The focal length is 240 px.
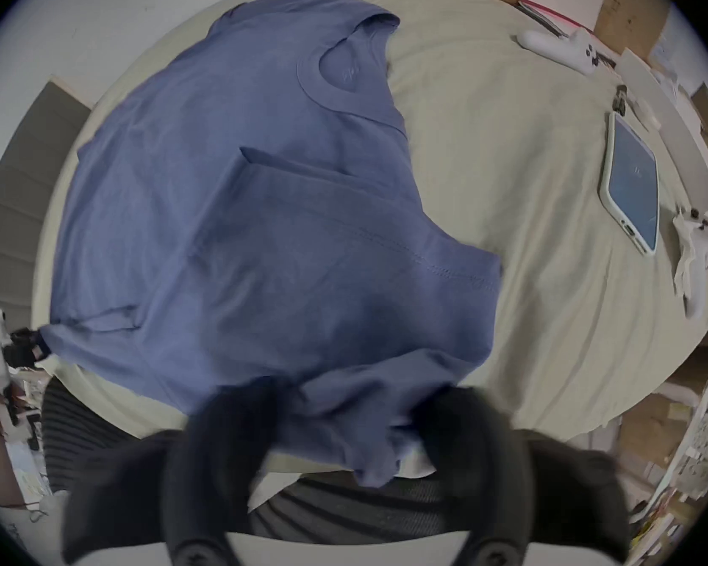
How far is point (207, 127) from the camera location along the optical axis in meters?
0.12

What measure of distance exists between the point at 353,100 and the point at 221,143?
0.300 ft

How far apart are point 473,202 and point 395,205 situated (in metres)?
0.04

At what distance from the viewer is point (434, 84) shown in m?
0.13

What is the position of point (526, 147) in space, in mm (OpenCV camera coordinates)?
(112, -86, 113)

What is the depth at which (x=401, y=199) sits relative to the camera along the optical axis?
0.12 metres

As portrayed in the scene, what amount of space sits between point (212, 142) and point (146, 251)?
8.8 cm

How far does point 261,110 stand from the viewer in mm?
126

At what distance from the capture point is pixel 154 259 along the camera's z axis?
0.411ft

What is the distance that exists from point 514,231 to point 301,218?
11.7 cm

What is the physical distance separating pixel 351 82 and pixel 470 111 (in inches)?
3.32

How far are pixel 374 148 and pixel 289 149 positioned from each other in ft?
0.17

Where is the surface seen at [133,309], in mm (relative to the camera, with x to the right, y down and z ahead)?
(-163, 21, 128)

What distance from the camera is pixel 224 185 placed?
0.13 meters

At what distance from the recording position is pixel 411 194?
0.405 feet

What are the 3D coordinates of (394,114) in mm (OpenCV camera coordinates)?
(27, -107, 127)

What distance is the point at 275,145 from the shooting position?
4.99 inches

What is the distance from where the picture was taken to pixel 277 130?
0.416 feet
